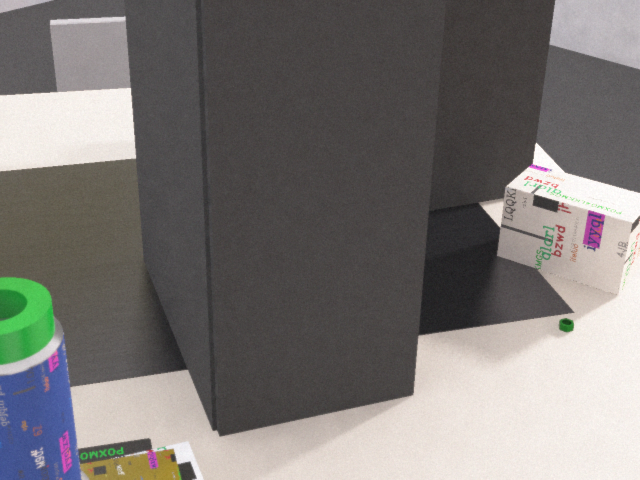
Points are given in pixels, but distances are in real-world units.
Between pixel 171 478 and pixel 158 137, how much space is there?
0.969 feet

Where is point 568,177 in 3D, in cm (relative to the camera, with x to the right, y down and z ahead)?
(25.3, -6.4, 104.8)

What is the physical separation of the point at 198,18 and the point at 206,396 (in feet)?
1.037

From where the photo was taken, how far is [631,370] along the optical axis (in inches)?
35.55

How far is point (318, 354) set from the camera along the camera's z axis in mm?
809

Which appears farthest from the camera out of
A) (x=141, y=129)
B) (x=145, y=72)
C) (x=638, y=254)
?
(x=638, y=254)

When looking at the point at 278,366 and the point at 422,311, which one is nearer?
the point at 278,366

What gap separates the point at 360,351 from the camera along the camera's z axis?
32.36 inches

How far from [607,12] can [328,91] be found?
12.452 feet

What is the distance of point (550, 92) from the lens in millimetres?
3960

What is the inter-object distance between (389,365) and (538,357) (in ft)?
0.519

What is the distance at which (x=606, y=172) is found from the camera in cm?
335.2

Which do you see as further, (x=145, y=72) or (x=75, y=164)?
(x=75, y=164)

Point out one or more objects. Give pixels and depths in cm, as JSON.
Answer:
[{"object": "box", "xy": [572, 228], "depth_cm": 100.5}]

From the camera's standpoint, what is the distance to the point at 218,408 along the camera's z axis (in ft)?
2.628

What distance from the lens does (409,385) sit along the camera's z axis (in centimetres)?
85.8

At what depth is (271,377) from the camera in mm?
803

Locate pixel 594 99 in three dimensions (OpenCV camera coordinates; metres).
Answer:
(1.043, -0.534, 3.906)
